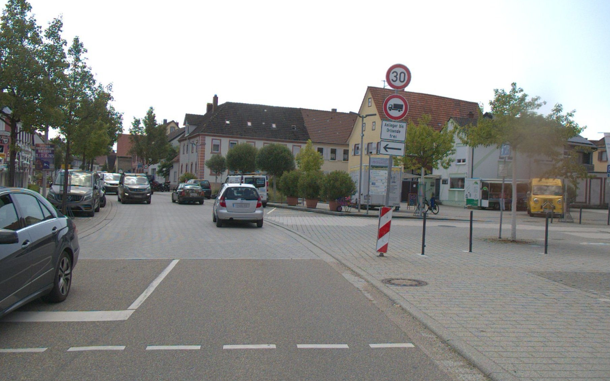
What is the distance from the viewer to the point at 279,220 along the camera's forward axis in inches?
934

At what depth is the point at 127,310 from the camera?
21.4 ft

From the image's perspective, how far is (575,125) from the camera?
54.5 feet

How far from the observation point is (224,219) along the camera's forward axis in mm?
19900

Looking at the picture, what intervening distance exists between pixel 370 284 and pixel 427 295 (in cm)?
114

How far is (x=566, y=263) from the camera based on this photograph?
11649 mm

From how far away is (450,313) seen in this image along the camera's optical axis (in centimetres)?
666

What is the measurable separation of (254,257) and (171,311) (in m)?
5.09

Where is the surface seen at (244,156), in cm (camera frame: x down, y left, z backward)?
(-283, 518, -4669)

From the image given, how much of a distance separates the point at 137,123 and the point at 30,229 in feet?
218

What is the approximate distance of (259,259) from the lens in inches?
447

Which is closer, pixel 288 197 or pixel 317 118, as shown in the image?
pixel 288 197

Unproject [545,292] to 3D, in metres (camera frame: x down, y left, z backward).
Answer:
(1.47, -3.65, -8.26)

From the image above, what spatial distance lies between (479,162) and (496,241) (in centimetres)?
3426

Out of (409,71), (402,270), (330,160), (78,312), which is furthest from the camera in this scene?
(330,160)

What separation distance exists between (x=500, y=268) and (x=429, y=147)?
19065 mm

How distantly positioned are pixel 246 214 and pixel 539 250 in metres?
10.0

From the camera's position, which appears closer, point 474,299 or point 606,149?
point 474,299

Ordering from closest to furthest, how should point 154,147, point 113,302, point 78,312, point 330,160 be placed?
point 78,312, point 113,302, point 154,147, point 330,160

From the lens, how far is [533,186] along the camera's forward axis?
3693cm

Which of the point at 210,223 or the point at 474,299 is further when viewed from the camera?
the point at 210,223

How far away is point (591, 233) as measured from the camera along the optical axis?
2192cm

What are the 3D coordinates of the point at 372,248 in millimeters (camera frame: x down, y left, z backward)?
(1426, -1747, -14038)
